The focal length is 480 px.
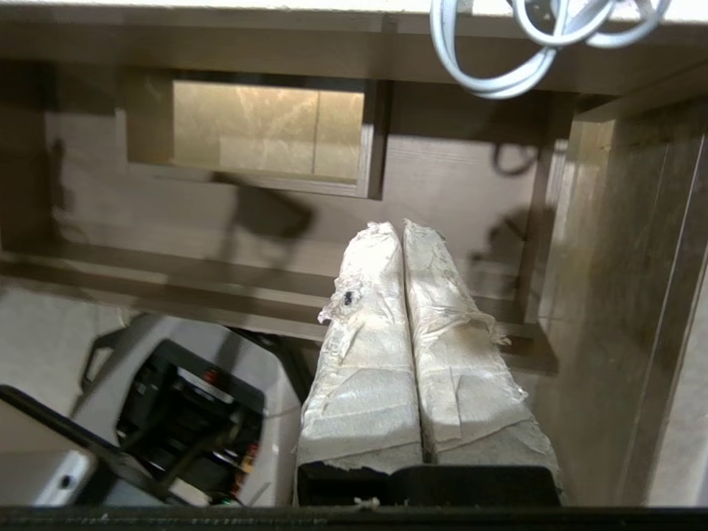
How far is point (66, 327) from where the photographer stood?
1.34 m

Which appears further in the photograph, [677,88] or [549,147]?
[549,147]

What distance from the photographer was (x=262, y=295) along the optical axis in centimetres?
79.8

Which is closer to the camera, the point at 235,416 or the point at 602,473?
the point at 602,473

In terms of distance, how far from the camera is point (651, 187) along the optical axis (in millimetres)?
574

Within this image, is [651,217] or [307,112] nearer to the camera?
[651,217]

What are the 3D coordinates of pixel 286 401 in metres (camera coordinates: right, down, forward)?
(-0.135, 0.271, 0.944)

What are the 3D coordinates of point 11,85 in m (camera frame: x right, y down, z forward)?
(-0.609, -0.320, 0.842)

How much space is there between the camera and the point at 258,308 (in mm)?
745

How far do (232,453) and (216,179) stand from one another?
0.64m

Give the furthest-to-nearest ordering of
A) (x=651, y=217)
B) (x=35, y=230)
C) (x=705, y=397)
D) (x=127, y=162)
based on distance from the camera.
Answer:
1. (x=35, y=230)
2. (x=127, y=162)
3. (x=651, y=217)
4. (x=705, y=397)

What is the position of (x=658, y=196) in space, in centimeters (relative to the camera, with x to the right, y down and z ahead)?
(35.7, -8.1, 55.2)

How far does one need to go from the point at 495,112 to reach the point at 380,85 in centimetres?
19.1

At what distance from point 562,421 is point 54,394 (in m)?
1.37

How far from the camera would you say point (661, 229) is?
53.6 centimetres

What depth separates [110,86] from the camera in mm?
888

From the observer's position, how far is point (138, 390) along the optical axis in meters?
1.06

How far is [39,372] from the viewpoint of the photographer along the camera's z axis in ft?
4.58

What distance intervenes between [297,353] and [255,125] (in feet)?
1.52

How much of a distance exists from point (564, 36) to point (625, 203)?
1.722ft

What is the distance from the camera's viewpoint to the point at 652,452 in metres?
0.49

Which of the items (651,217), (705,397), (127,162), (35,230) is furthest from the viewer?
(35,230)

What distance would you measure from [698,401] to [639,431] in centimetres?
9.0
